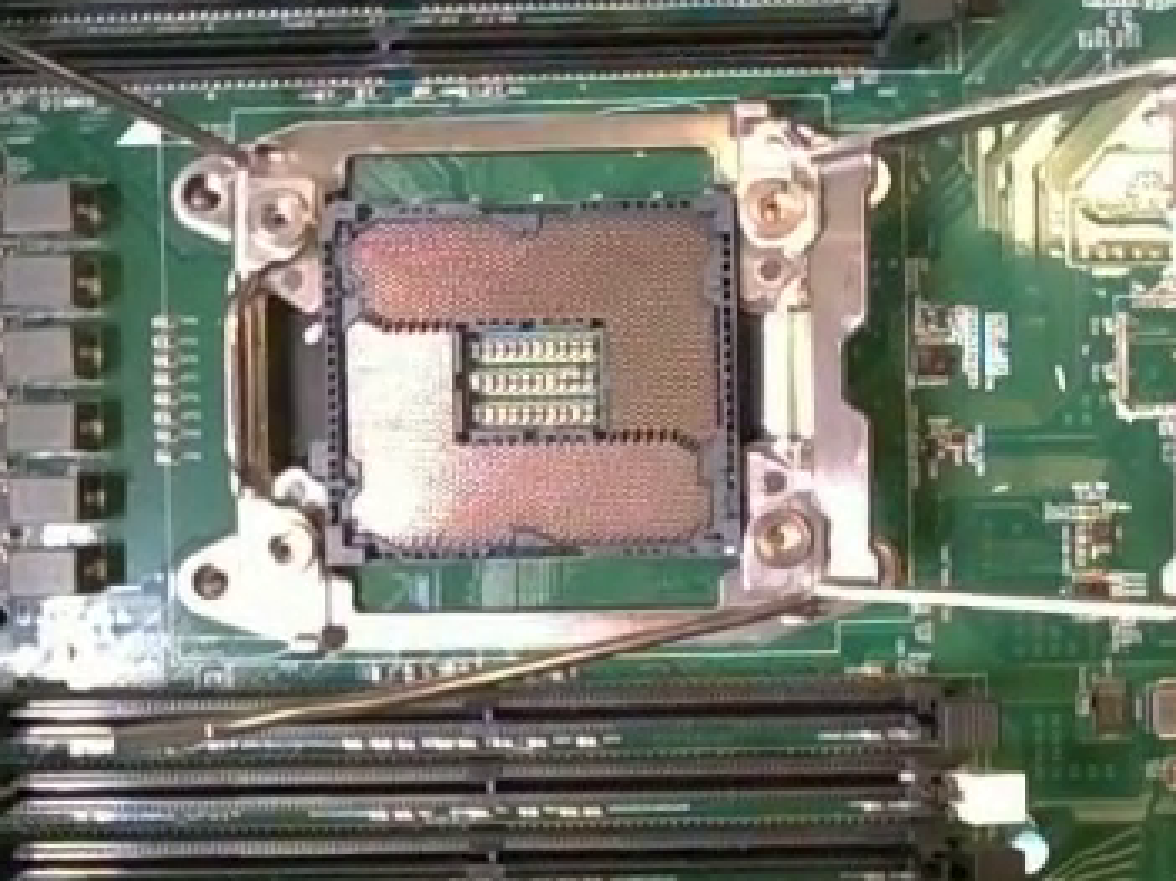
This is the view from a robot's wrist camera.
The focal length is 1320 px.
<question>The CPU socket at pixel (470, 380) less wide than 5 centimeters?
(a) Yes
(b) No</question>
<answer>b</answer>
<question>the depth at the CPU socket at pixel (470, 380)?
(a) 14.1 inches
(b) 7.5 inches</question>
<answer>b</answer>
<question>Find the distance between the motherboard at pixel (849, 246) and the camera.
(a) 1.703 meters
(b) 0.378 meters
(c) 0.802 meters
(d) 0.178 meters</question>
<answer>d</answer>
